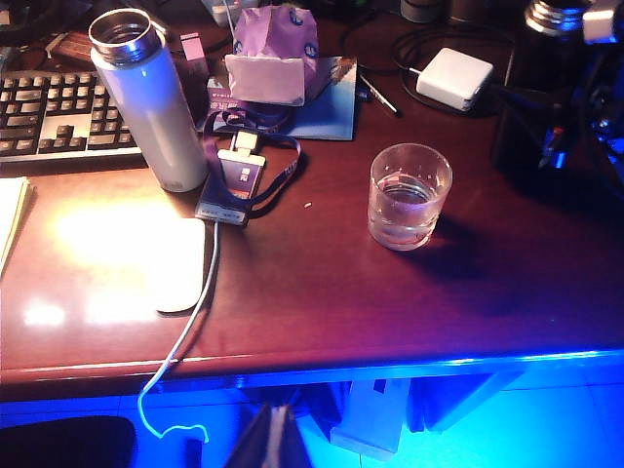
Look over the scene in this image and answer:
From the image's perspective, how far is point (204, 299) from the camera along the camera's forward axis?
0.466 m

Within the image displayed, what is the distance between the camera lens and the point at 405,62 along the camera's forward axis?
653mm

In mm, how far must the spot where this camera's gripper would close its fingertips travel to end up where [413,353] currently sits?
362

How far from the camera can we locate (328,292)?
468mm

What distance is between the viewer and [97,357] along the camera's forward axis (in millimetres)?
439

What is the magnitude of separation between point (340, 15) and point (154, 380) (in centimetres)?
60.6

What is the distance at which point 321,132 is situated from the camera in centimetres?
57.9

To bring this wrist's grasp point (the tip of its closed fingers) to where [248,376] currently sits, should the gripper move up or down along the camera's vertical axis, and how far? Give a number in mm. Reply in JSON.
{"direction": "down", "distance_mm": 103}

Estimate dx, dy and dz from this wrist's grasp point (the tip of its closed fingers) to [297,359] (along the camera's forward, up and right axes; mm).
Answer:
(339, -84, -13)

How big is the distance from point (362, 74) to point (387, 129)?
0.105m

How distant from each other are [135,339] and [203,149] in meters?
0.228

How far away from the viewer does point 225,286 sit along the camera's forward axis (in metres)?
0.475

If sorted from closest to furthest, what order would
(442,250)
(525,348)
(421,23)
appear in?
1. (525,348)
2. (442,250)
3. (421,23)

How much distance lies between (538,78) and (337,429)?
91.3 cm

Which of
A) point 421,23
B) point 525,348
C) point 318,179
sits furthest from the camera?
point 421,23

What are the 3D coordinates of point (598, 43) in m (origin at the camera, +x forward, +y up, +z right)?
(0.351, 0.152, 0.220)

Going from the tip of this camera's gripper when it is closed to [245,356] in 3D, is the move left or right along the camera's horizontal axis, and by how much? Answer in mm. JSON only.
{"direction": "left", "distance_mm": 65}

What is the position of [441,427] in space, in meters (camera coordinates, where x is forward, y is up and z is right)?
(1.153, -0.499, 0.313)

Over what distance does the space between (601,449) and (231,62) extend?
4.474 ft

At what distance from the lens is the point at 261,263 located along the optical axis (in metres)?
0.488

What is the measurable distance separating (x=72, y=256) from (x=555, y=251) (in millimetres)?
535

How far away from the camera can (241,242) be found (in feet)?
1.648

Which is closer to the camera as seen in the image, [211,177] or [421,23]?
[211,177]

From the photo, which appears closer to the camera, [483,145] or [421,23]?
[483,145]

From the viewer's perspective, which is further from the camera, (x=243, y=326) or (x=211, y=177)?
(x=211, y=177)

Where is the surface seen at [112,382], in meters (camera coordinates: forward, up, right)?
(0.434, -0.144, -0.203)

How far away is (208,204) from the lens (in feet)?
1.707
